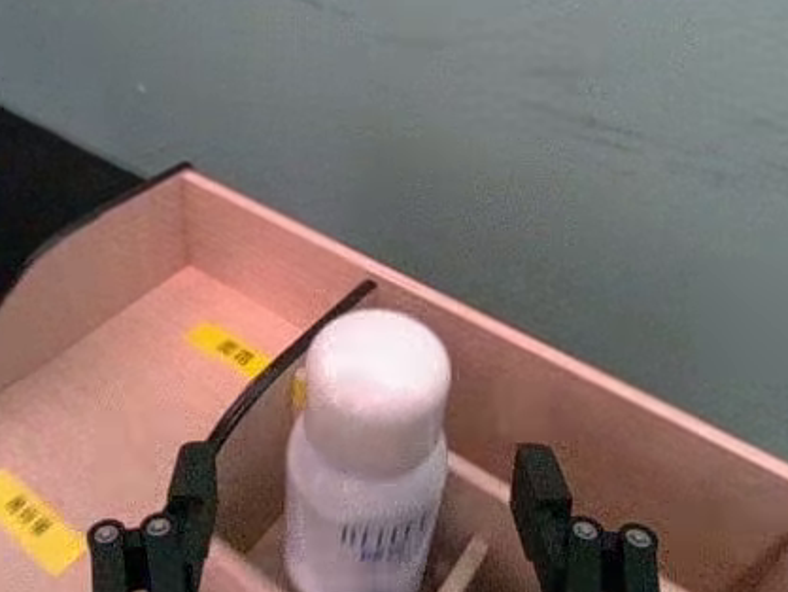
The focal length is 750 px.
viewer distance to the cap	17.5 centimeters
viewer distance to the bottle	17.3 centimeters
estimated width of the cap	3.3 centimeters
